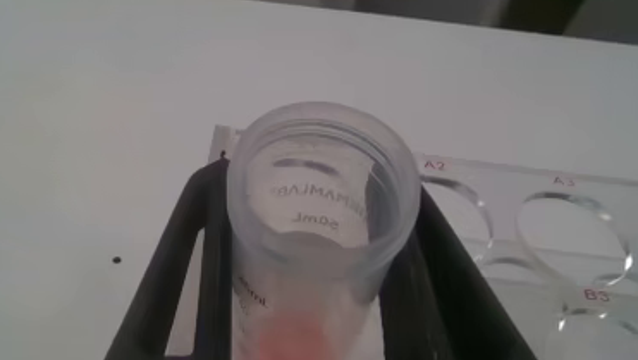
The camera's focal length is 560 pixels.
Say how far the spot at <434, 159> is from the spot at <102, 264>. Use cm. around 15.0 cm
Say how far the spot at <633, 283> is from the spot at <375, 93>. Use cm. around 13.6 cm
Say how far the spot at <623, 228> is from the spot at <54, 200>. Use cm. around 24.0 cm
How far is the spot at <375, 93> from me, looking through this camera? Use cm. around 27.9 cm
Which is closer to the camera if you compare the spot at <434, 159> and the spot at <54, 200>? the spot at <54, 200>
